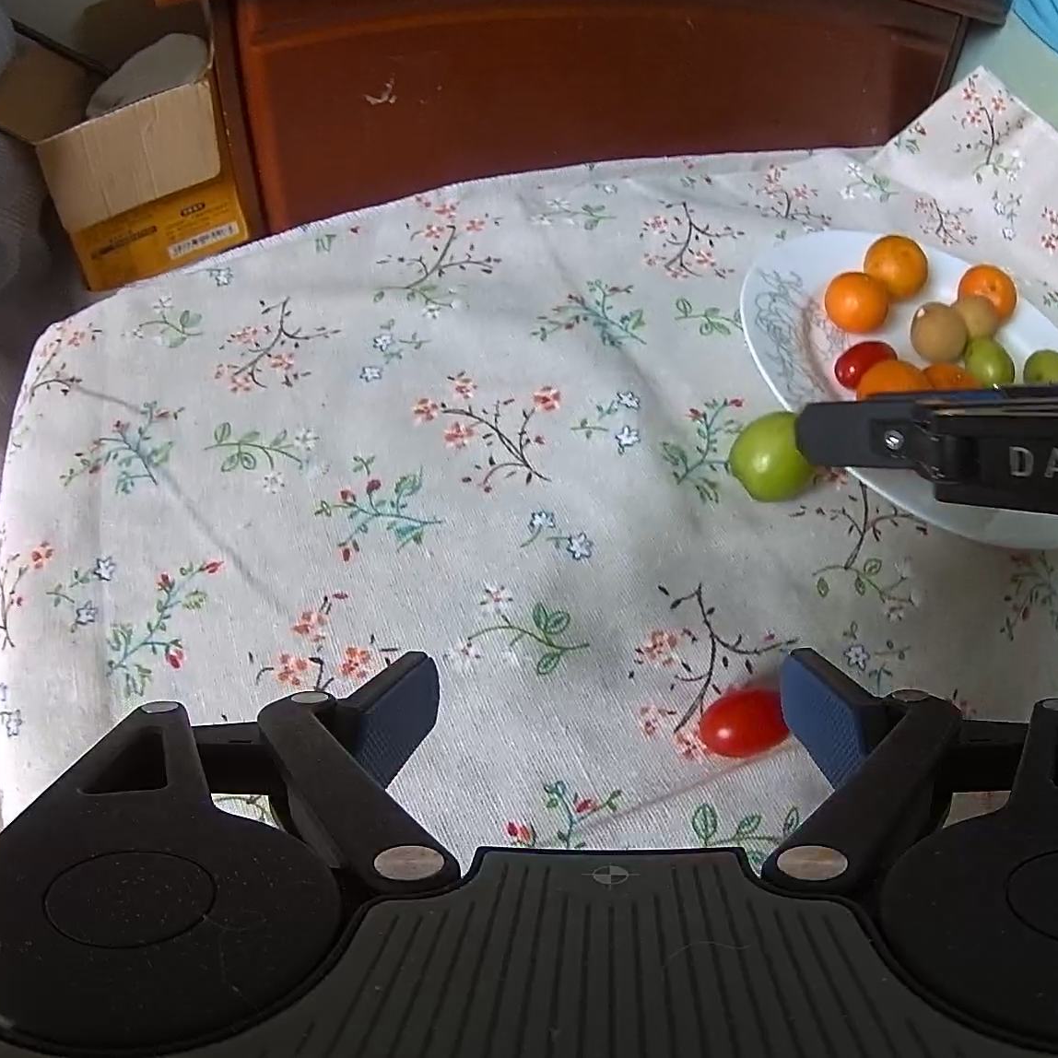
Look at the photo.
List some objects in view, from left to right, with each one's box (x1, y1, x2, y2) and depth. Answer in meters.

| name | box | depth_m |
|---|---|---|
| red cherry tomato | [699, 688, 789, 758] | 0.178 |
| small orange fruit | [824, 272, 889, 333] | 0.284 |
| red cherry tomato | [834, 340, 897, 391] | 0.262 |
| small orange fruit | [856, 359, 932, 400] | 0.241 |
| small orange fruit | [864, 235, 928, 300] | 0.302 |
| brown round fruit | [910, 302, 969, 363] | 0.282 |
| small orange fruit | [923, 362, 982, 391] | 0.252 |
| brown round fruit | [953, 294, 1001, 338] | 0.290 |
| small orange fruit | [958, 264, 1017, 323] | 0.304 |

